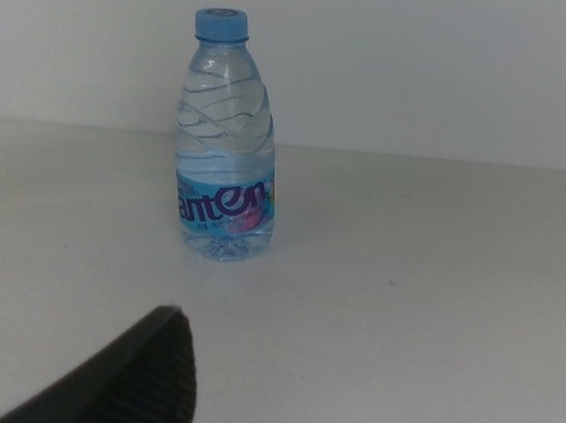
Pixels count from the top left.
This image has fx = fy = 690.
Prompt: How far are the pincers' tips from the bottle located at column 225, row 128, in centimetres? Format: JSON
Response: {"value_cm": 34.4}

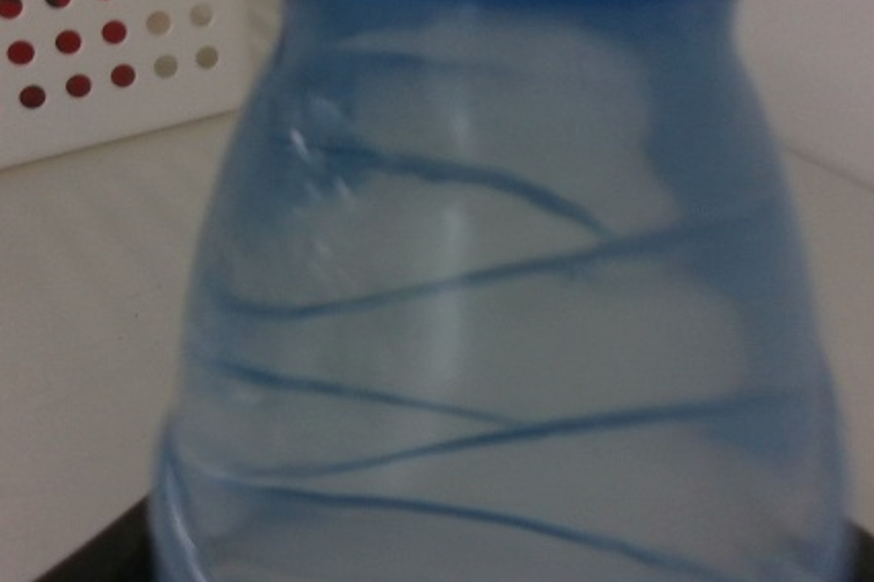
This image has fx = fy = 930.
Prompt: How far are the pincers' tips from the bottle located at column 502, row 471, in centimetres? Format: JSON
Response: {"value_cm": 10.1}

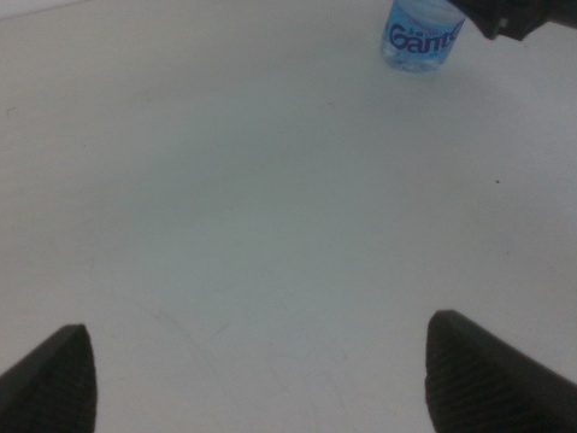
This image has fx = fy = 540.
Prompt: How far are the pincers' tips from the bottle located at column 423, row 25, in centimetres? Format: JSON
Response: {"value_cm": 42.7}

